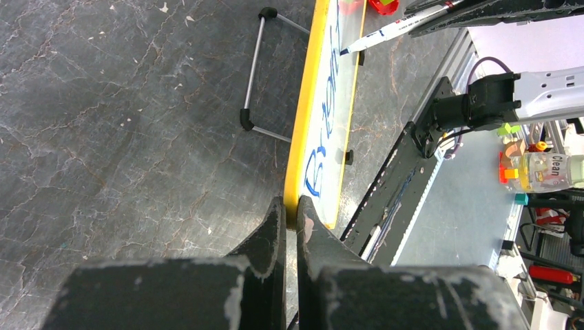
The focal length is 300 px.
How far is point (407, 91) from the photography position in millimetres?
554

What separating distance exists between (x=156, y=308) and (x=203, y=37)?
332 millimetres

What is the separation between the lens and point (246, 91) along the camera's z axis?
13.46 inches

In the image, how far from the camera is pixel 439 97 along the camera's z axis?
60.9 centimetres

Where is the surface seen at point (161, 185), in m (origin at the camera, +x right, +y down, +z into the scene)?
(-0.128, 0.019, 0.281)

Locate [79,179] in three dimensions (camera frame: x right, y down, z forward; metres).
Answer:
(-0.178, 0.011, 0.242)

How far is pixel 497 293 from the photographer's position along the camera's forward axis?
1.25 inches

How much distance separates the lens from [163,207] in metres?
0.281

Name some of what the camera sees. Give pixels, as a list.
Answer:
- thin wire leg [253,69]

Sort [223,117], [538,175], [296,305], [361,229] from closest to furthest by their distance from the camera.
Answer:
[296,305]
[223,117]
[361,229]
[538,175]

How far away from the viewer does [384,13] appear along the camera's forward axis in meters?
0.482

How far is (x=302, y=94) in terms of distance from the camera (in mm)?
133

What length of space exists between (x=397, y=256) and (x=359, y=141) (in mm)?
211

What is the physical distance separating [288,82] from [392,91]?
234 millimetres

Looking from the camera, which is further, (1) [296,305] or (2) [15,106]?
(2) [15,106]

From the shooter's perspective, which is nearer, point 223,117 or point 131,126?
point 131,126

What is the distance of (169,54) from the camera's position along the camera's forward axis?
292 mm

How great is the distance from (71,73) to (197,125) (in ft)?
0.361
